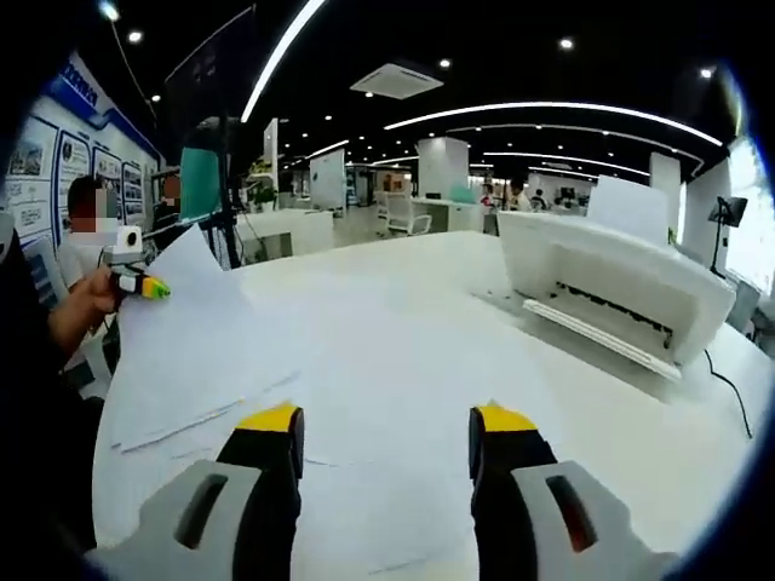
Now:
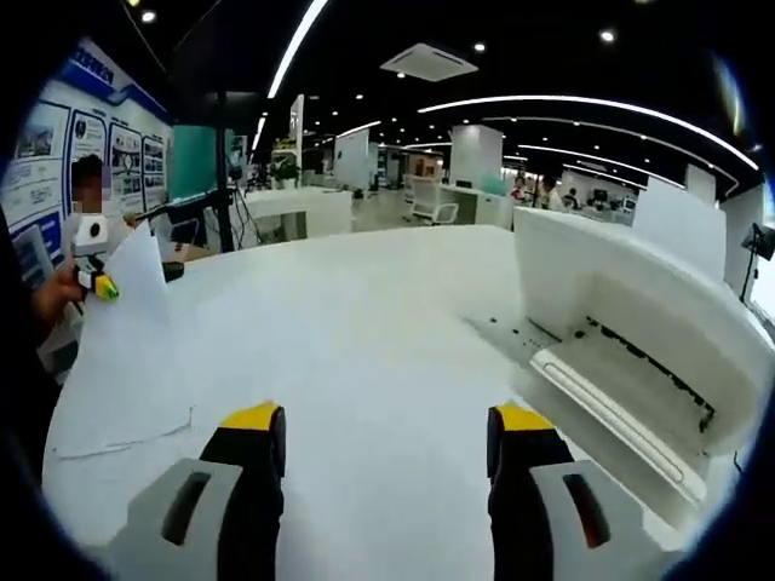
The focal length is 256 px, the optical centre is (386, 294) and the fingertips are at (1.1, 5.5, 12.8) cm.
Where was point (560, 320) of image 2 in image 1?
[539, 288]
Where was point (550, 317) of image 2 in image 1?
[531, 285]
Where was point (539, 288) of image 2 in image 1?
[520, 265]
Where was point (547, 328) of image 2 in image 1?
[530, 294]
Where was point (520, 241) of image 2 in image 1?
[504, 238]
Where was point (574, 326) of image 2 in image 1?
[549, 290]
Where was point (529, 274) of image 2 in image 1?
[514, 259]
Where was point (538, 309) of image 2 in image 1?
[522, 282]
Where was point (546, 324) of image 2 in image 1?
[529, 292]
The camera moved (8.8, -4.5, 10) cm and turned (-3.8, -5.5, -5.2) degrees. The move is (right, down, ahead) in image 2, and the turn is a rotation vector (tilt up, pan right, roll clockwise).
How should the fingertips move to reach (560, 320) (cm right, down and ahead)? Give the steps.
In image 1: (539, 288)
Lens distortion: too large to triangulate
Estimated depth ≈ 24.5 cm
Right of the camera ≈ 20.1 cm
Down from the camera ≈ 3.0 cm
From the fingertips = (right, down, depth) − fingertips = (20.1, 3.0, 24.5) − (1.1, 5.5, 12.8) = (19.0, -2.5, 11.7) cm
Between the fingers? no
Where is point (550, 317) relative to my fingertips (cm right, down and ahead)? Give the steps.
In image 1: (531, 285)
Lens distortion: too large to triangulate
Estimated depth ≈ 26.0 cm
Right of the camera ≈ 19.7 cm
Down from the camera ≈ 2.8 cm
From the fingertips = (right, down, depth) − fingertips = (19.7, 2.8, 26.0) − (1.1, 5.5, 12.8) = (18.6, -2.7, 13.2) cm
Between the fingers? no
